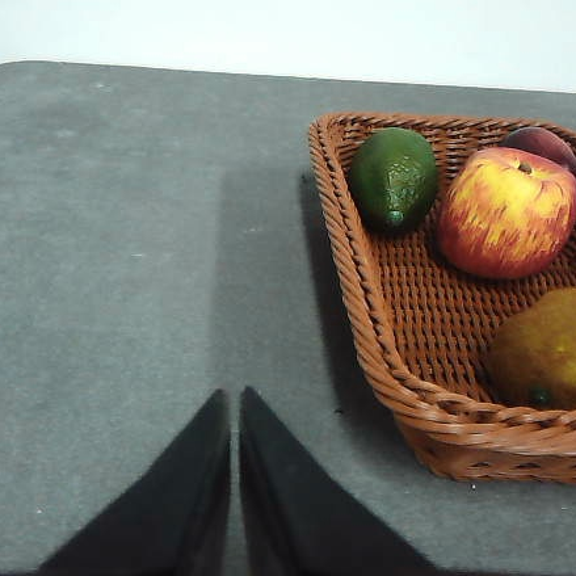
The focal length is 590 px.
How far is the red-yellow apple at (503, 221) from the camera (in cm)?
33.2
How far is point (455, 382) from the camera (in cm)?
28.1
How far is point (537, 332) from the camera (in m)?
0.247
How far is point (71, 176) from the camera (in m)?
0.451
